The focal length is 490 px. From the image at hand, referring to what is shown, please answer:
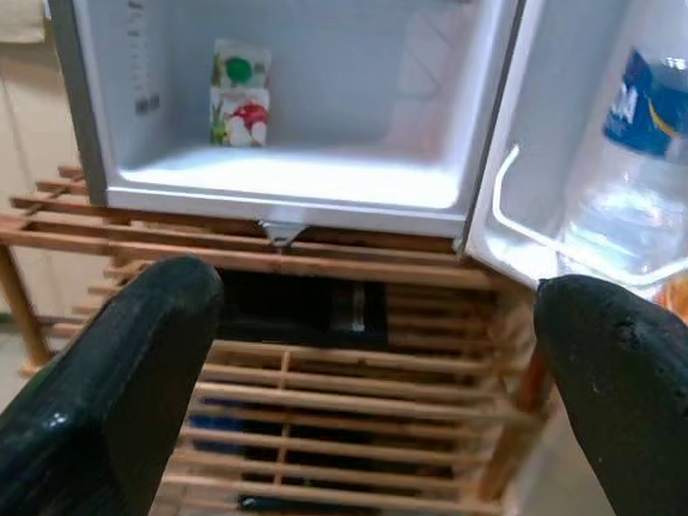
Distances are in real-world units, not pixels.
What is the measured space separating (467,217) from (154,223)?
0.320 meters

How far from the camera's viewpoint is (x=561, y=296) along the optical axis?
0.303 feet

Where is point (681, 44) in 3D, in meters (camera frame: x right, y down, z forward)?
(0.168, -0.106, 0.239)

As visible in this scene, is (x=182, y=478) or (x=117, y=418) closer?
(x=117, y=418)

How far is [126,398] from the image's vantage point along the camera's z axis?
0.063 m

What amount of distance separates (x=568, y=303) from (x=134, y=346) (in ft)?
0.241

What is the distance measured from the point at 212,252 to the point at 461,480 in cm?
50.5

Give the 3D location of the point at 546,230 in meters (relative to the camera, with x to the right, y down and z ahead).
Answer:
(0.148, -0.021, 0.357)

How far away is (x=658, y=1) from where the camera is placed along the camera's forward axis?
0.269m

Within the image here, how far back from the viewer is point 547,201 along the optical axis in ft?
1.157

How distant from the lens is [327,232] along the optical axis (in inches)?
19.70

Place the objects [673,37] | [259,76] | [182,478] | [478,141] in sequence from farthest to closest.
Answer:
[182,478], [259,76], [478,141], [673,37]

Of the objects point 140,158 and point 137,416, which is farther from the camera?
point 140,158

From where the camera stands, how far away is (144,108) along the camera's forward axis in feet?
1.742

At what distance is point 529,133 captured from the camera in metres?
0.317

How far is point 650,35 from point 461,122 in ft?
0.632

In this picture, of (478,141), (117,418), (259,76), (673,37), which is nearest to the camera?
(117,418)

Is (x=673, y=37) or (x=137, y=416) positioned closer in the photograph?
(x=137, y=416)

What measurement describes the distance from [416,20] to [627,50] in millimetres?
316

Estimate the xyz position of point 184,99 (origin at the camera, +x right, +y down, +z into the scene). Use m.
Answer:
(-0.200, -0.199, 0.601)

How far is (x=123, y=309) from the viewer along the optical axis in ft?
0.233

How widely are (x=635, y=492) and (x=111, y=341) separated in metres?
0.079

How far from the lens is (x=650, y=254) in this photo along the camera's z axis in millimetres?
259
